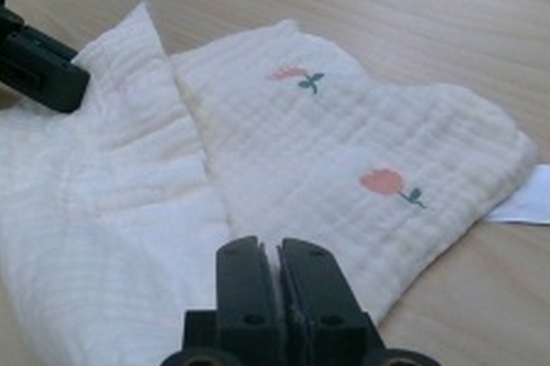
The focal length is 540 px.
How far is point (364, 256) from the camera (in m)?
0.185
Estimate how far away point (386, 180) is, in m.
0.205
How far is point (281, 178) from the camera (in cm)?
21.7
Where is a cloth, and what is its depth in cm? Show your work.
Location: (229, 141)
Edge pixels: (4, 275), (430, 86)
Size in the image = sqrt((430 - 4)^2 + (275 - 86)^2) = 466 px
Physical size: about 19.3 cm
Distance from the camera = focal length * physical size / size in the image = 540 * 19.3 / 466 = 22.4 cm
